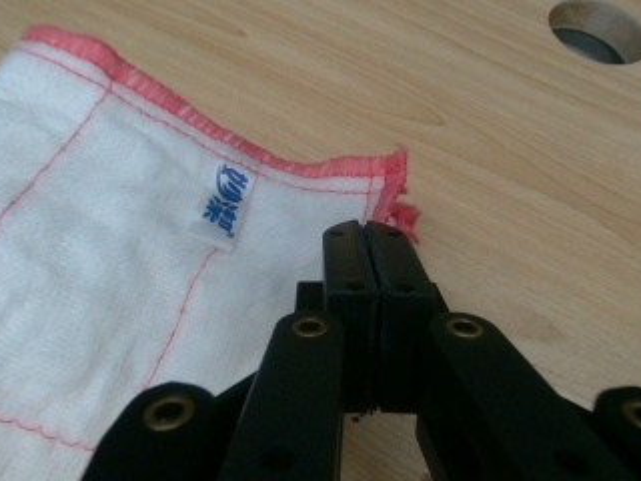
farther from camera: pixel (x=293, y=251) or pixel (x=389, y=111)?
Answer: pixel (x=389, y=111)
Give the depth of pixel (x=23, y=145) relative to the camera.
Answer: about 5.5 inches
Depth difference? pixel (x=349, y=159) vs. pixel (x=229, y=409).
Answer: about 3.9 inches
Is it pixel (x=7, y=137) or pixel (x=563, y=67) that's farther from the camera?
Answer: pixel (x=563, y=67)
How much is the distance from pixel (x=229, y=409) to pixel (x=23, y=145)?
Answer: about 4.9 inches
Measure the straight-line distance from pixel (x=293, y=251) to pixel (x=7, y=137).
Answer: about 3.9 inches
